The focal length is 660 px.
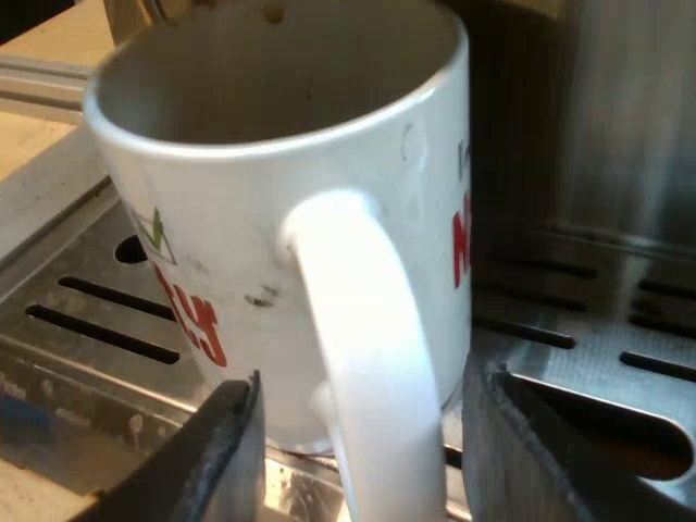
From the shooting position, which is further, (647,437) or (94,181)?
(94,181)

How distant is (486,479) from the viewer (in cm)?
11.2

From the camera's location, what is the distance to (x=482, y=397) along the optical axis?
0.370 feet

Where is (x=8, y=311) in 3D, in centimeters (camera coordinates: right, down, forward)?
(-13.5, 1.5, 26.0)

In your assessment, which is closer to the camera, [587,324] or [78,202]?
[587,324]

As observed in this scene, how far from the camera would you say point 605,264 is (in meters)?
0.232

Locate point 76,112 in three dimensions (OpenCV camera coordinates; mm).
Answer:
(-200, -114, 476)

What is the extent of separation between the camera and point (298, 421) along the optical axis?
0.187 metres

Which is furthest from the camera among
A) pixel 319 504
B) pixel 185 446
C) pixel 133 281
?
pixel 133 281

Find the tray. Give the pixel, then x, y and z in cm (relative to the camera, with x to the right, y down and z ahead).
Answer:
(566, 326), at (6.7, 1.7, 21.3)

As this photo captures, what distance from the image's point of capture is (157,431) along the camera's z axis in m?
0.205

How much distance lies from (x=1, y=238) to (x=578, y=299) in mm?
253

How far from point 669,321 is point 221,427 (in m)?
0.162

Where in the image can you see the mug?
(272,218)

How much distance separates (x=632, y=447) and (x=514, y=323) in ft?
0.165

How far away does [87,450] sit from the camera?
211 mm

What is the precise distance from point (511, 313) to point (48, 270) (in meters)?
0.190

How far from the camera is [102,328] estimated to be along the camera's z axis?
24.4 cm

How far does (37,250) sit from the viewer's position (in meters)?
0.297
